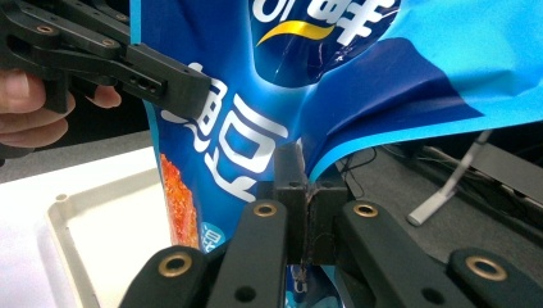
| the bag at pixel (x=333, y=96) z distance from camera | 9.2 cm |
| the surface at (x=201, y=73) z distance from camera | 11.9 cm |
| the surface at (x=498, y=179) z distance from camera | 138.9 cm |
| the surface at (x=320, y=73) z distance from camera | 9.7 cm |
